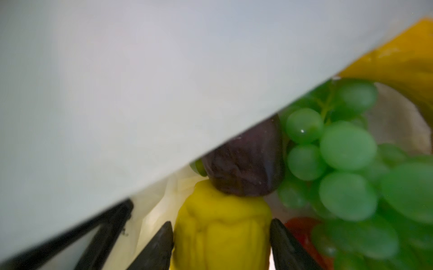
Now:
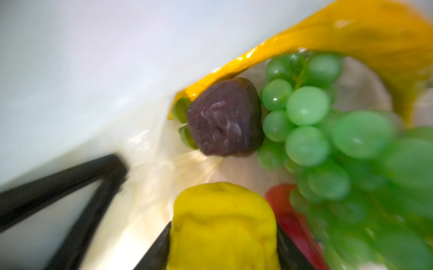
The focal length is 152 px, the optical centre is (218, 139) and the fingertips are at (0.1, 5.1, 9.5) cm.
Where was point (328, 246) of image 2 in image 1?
out of view
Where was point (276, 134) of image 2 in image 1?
[304, 173]
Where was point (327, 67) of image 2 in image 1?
[362, 97]
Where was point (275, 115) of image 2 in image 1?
[303, 149]
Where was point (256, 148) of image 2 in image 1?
[278, 184]
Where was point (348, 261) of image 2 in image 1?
out of view
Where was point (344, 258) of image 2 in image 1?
out of view
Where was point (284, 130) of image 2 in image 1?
[314, 169]
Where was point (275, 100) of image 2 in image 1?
[302, 132]
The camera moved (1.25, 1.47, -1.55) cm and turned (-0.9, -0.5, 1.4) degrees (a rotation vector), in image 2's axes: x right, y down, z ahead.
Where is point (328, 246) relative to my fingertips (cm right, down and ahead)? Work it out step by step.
Match in image 1: out of view, so can't triangulate
Depth ≈ 9.3 cm
Right of the camera ≈ 6.8 cm
Down from the camera ≈ 6.1 cm
From the fingertips = (right, down, depth) − fingertips = (6.8, 6.1, 9.3) − (0.1, 5.1, 9.5) = (6.7, 1.0, -0.2) cm
Would the fingertips close on that exact spot? no
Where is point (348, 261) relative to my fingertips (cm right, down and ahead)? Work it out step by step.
Match in image 1: out of view, so can't triangulate
Depth ≈ 8.3 cm
Right of the camera ≈ 7.2 cm
Down from the camera ≈ 6.3 cm
From the fingertips = (right, down, depth) − fingertips = (7.2, 6.3, 8.3) − (0.1, 5.1, 9.5) = (7.1, 1.2, -1.2) cm
Would the fingertips close on that exact spot? no
